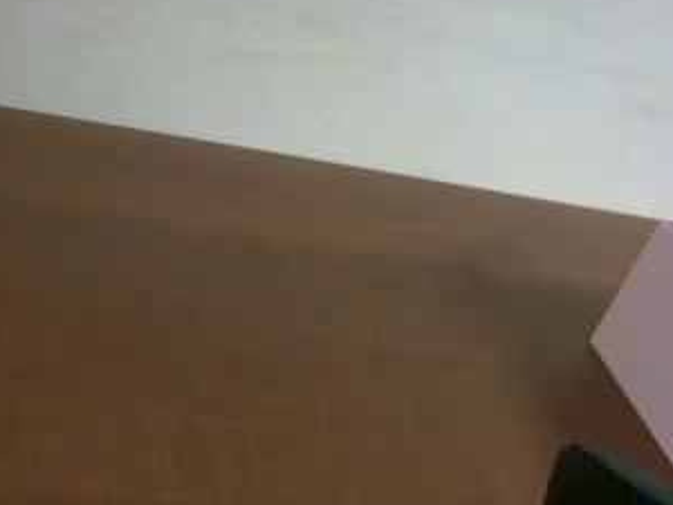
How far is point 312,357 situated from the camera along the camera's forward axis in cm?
40.5

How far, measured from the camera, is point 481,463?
374 millimetres

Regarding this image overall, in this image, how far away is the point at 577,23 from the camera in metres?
0.622

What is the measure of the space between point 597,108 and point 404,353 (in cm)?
34.7

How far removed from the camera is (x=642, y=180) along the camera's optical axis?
27.95 inches

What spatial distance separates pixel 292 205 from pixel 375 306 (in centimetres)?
12.2

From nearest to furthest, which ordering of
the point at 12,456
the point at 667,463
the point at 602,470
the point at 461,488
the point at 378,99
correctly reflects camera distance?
the point at 602,470
the point at 12,456
the point at 461,488
the point at 667,463
the point at 378,99

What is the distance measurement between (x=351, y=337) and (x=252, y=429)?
102 millimetres

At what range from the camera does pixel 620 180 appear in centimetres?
70.6

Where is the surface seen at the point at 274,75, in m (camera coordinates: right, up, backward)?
(-0.052, 0.147, -0.601)

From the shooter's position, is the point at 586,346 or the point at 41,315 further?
the point at 586,346

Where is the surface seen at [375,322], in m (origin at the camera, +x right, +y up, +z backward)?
(0.021, -0.041, -0.449)

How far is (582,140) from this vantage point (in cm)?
67.8

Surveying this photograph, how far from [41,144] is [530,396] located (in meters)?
0.382

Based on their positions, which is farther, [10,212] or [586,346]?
[586,346]

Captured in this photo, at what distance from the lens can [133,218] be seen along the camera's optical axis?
0.473 meters

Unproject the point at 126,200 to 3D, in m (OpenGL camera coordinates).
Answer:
(-0.146, 0.036, -0.491)

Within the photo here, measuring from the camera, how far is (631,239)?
66.0cm

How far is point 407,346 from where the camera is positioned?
43.8 cm

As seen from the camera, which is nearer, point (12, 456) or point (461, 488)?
point (12, 456)

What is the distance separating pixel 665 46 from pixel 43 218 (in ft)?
1.697

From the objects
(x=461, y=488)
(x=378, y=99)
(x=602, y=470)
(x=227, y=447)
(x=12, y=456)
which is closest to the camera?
(x=602, y=470)

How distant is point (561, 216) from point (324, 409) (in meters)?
0.369
